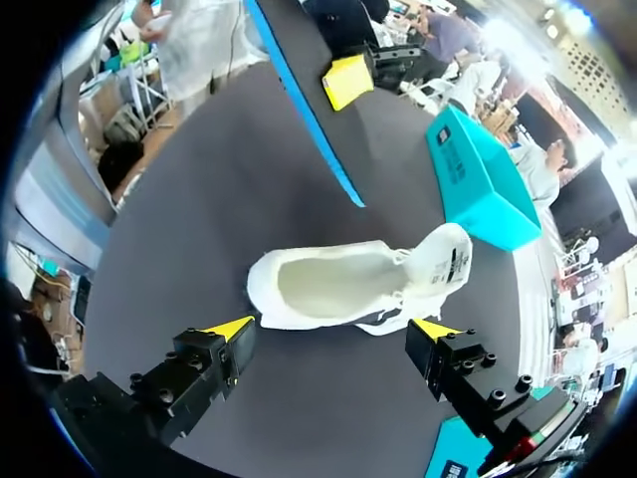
**Question:** Which one is more in the foreground, pixel (188, 315) or pixel (480, 220)?
**Answer:** Pixel (188, 315) is closer.

**Question:** Guess how far the shoe at (348, 284) is from the lens. Answer in mm. A rough figure will do.
**Answer:** Estimated at 227 millimetres.

**Question:** Depth to pixel (333, 239), please. Answer in mm. A rough figure will do.
**Answer:** About 321 millimetres.

**Question:** Work out whether pixel (453, 141) or pixel (318, 227) is the more distant one.
**Answer:** Farther: pixel (453, 141)

**Question:** please estimate depth for pixel (190, 211)
Answer in mm. A rough figure will do.
**Answer:** 271 millimetres or so.

**Question:** Please determine how far apart pixel (333, 239) and the shoe at (348, 284) are. Answer in mm. A rough figure will do.
**Answer:** Best guess: 109 millimetres.

**Question:** Estimate how far pixel (400, 134) lies from pixel (188, 315) in the physical scene. Answer in mm. A rough figure will do.
**Answer:** About 628 millimetres.

**Question:** Please report the distance between the lens and pixel (400, 134). Answer in mm. A rough figure will do.
**Answer:** Somewhere near 512 millimetres.

